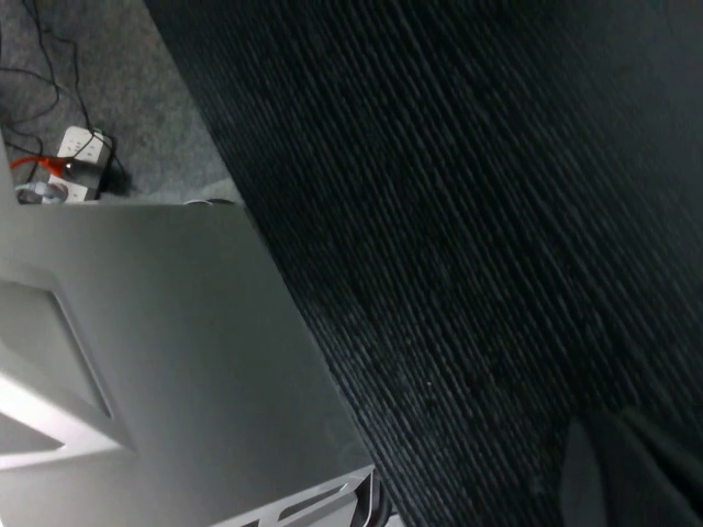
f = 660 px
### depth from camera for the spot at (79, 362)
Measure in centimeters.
48.7cm

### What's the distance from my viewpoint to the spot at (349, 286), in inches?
13.8in

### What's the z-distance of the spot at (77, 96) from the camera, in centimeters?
111.5cm

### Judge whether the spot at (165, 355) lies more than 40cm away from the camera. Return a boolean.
True

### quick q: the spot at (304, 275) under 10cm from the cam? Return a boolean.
False

